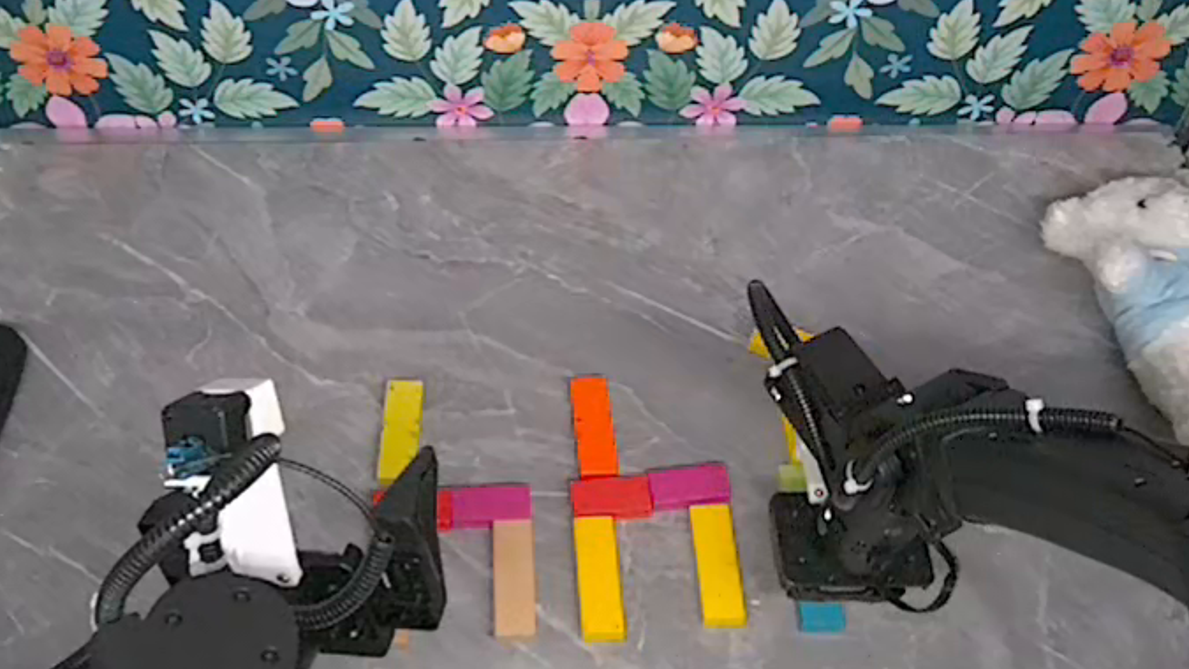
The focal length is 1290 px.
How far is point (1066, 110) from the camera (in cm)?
124.6
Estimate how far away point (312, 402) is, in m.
1.050
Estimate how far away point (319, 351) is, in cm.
107.9
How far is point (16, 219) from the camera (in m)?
1.175
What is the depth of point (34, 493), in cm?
99.0
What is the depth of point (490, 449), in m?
1.019
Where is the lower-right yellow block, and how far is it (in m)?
(596, 543), 0.952 m
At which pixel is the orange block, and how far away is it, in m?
(594, 414), 1.026 m
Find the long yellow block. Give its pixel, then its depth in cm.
(404, 411), 102.5 cm
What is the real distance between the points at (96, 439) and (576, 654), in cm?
41.7
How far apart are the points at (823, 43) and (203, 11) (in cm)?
56.4
